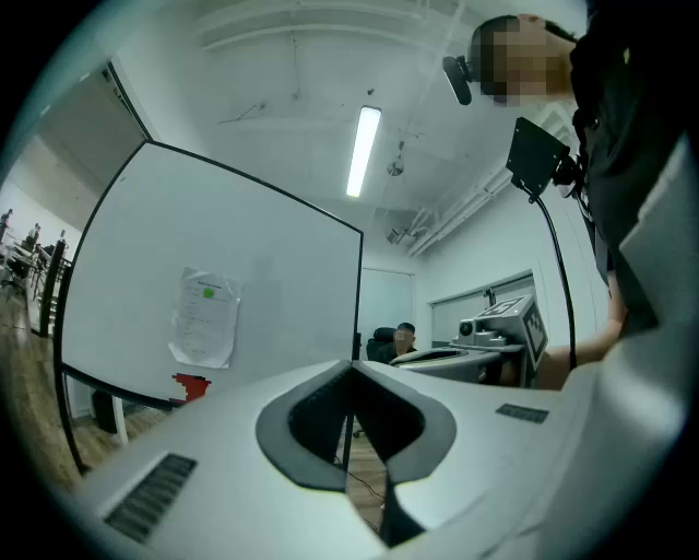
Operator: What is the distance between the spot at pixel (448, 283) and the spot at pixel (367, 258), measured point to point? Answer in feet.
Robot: 5.3
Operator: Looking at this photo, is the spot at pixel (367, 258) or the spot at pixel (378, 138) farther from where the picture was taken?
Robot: spot at pixel (367, 258)
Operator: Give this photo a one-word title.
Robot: Workspace
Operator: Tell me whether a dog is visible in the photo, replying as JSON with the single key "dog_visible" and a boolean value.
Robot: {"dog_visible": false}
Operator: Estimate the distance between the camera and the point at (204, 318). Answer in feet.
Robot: 1.3
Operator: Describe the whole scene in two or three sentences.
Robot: A wide-angle view looks past a pale gripper with dark jaws into an indoor room with a wood-look floor and a long ceiling light. A large white board in a black frame stands on the left with a sheet of paper on it. A person in dark clothing is close by on the right, and another person sits farther back.
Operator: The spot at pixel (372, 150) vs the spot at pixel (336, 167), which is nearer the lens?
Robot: spot at pixel (372, 150)
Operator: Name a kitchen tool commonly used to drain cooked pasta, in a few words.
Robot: A colander
